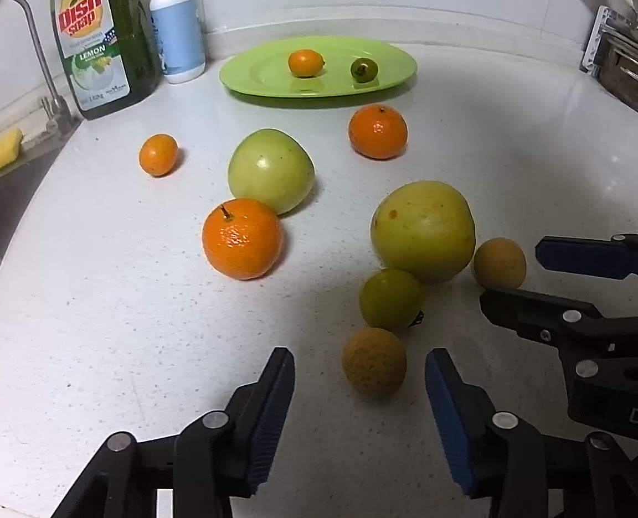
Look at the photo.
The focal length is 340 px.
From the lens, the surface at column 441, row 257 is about 140 millimeters away.
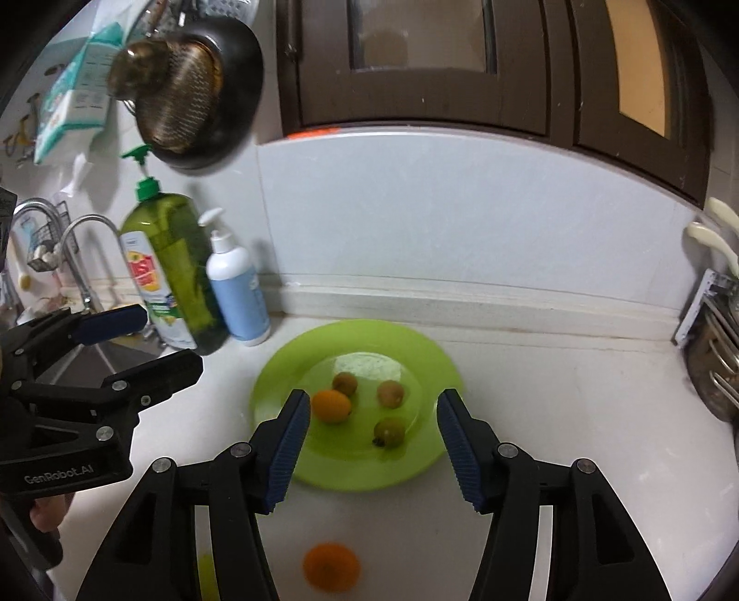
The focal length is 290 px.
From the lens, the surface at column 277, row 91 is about 286 millimeters away.
